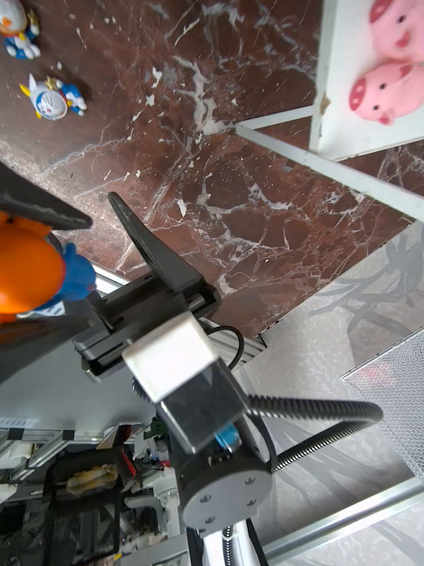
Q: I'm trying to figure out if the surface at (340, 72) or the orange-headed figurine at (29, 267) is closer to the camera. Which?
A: the orange-headed figurine at (29, 267)
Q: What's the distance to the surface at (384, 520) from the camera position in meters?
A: around 0.431 metres
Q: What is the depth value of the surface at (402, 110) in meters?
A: around 0.155 metres
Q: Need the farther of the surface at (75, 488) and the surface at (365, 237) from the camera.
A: the surface at (75, 488)
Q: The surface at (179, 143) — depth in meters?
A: around 0.300 metres
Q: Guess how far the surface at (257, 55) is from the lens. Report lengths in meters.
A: around 0.263 metres
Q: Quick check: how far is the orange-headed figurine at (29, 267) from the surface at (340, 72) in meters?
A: around 0.205 metres
